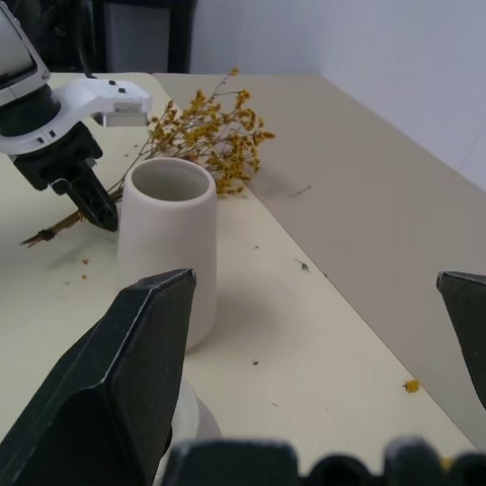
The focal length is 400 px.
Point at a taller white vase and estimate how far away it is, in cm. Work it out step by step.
Pixel: (167, 225)
Edges: (118, 253), (216, 253)
Span in pixels = 216 - 118 = 98 px
Physical span ≈ 6.6 cm
Distance from the camera = focal length × physical span / span in pixels = 400 × 6.6 / 98 = 26.9 cm
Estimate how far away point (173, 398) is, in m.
0.084
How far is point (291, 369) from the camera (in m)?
0.345
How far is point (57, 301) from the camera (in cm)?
33.5
